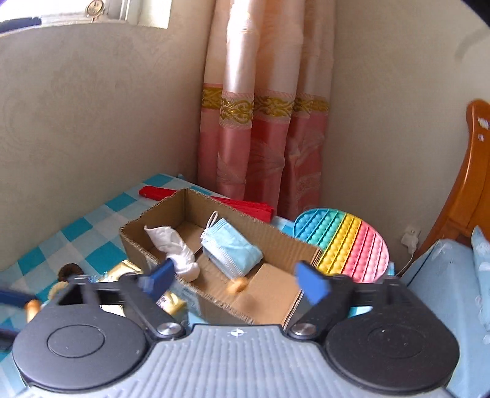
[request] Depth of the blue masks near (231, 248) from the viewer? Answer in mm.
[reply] 308
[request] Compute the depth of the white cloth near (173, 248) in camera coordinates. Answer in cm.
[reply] 28.1
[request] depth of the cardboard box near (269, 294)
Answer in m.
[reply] 0.285
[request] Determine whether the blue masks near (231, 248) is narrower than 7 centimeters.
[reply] Yes.
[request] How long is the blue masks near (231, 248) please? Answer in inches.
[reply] 3.4
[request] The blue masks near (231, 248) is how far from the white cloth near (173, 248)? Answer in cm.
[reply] 7.9
